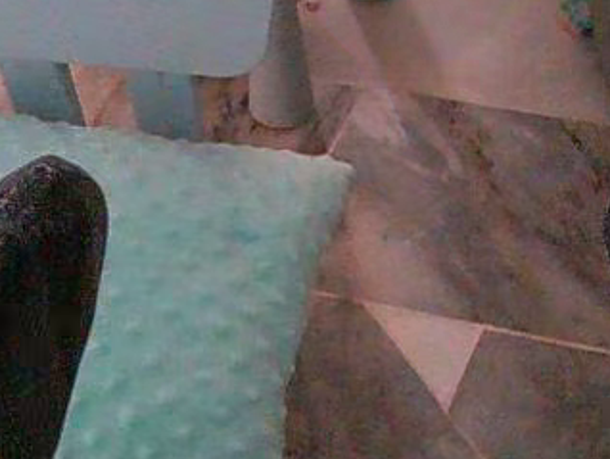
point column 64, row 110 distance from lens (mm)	543
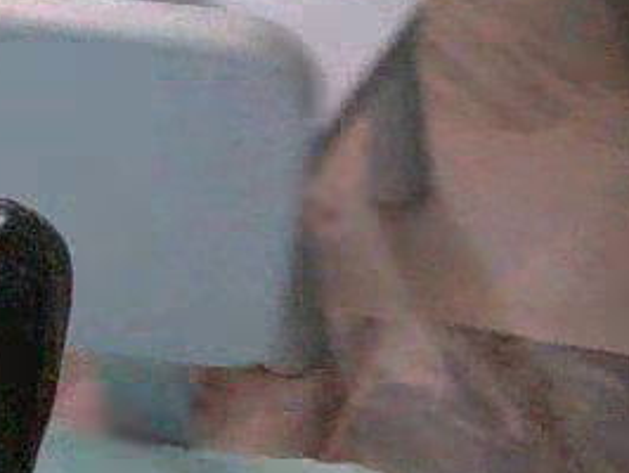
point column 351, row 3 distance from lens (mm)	967
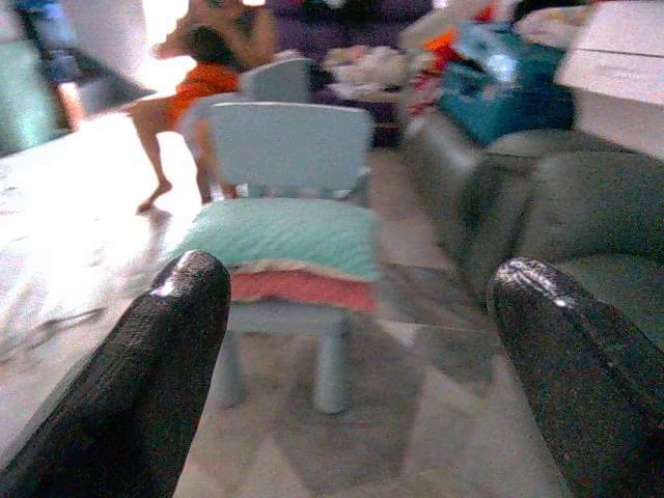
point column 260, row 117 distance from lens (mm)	955
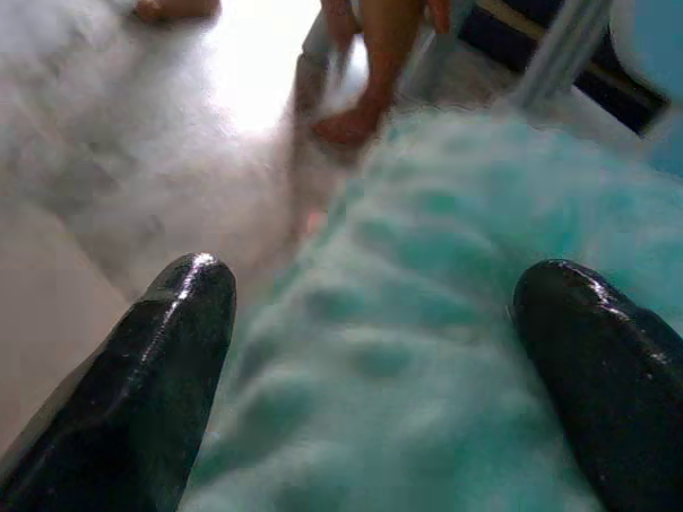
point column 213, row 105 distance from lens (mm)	865
